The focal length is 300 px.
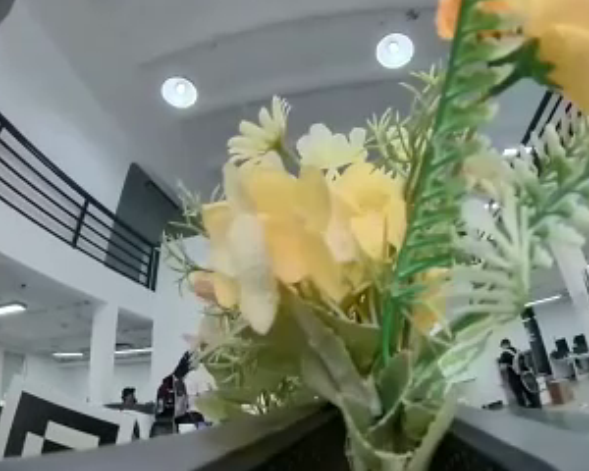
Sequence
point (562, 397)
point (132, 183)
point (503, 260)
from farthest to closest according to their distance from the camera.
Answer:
point (132, 183)
point (562, 397)
point (503, 260)

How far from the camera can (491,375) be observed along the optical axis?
3.775 metres

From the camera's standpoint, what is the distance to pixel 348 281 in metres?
0.102

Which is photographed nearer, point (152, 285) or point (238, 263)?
point (238, 263)

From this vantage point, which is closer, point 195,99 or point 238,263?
point 238,263

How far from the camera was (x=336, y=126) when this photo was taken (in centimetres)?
539.3

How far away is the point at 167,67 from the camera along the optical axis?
4.205 m

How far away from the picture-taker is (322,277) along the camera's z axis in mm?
105

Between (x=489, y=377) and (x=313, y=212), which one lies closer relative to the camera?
(x=313, y=212)

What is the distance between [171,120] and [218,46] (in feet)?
5.152

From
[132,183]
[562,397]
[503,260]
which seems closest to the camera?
[503,260]

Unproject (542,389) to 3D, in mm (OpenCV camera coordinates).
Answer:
(3677, 2444, 3152)

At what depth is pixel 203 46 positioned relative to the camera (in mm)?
4009

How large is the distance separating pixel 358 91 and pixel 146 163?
3.726m

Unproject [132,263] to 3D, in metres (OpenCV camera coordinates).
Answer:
(-2.359, 0.385, 4.298)

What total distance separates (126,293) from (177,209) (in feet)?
6.764

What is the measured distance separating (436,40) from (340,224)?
524.3 cm

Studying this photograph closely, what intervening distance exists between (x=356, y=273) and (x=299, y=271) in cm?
2.0

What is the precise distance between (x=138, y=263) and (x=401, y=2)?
529.3 centimetres

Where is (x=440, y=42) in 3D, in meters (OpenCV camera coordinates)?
(2.102, -3.121, 3.815)

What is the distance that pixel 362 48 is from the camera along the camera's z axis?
410.9 cm

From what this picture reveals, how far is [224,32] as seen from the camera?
3.862 m

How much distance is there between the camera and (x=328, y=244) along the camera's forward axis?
4.12 inches
